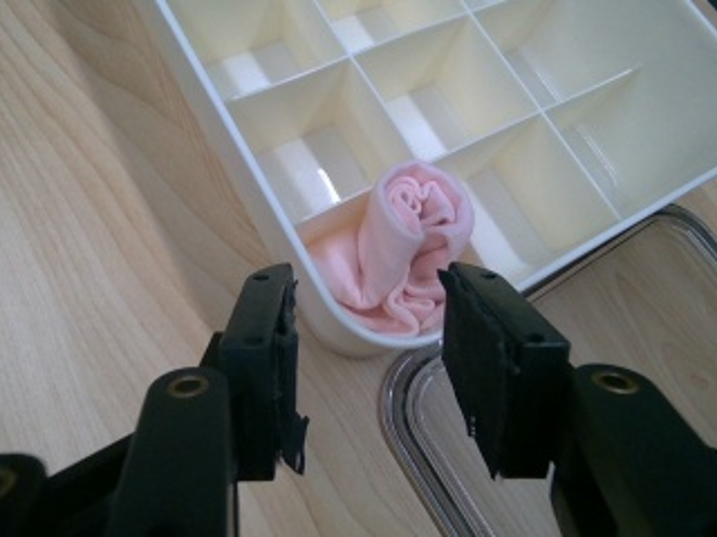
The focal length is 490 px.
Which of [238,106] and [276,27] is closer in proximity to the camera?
[238,106]

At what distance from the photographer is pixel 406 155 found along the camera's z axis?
0.201 meters

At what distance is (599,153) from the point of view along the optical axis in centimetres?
26.7

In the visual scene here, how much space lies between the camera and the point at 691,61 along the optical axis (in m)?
0.215

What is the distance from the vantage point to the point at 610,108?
0.826ft

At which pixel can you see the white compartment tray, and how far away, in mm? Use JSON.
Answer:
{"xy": [704, 144], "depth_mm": 220}

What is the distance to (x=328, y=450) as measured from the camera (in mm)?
202

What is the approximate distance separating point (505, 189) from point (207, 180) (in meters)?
0.149

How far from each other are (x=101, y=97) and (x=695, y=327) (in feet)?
1.036

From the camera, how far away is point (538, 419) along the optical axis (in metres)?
0.076

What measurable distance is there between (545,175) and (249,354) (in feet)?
0.638

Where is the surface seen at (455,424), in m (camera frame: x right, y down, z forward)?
(0.042, 0.068, 0.214)

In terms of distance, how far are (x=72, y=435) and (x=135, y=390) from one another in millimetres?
28

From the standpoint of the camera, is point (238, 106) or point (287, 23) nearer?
point (238, 106)

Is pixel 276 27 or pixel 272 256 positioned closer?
pixel 272 256

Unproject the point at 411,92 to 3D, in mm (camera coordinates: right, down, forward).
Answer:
(28, -93, 260)

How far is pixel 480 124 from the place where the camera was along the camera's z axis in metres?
0.250

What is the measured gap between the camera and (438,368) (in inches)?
8.58
